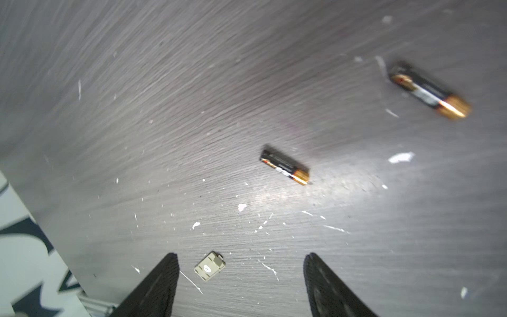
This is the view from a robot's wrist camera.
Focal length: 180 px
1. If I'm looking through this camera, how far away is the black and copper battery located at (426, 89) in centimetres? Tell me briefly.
Depth: 10.0 cm.
